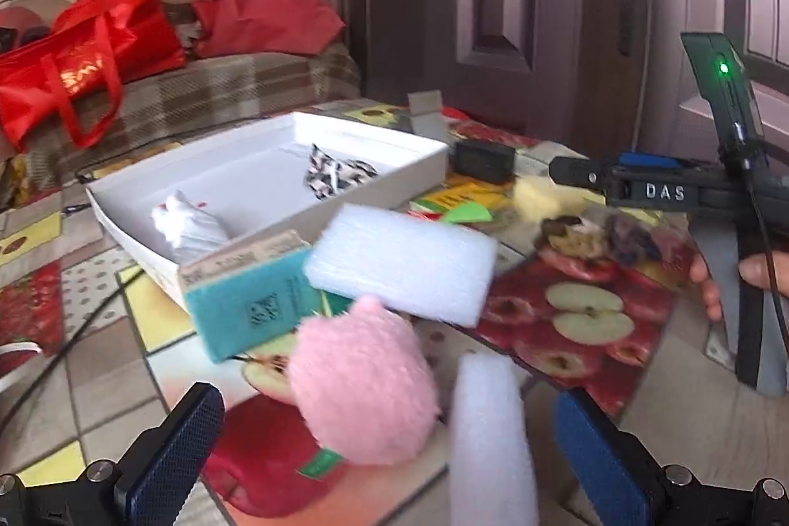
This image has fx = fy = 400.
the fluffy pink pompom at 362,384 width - 2.2 inches
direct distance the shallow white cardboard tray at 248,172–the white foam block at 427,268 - 12.6 inches
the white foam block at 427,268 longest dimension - 3.4 inches
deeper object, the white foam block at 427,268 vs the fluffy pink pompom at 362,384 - the white foam block
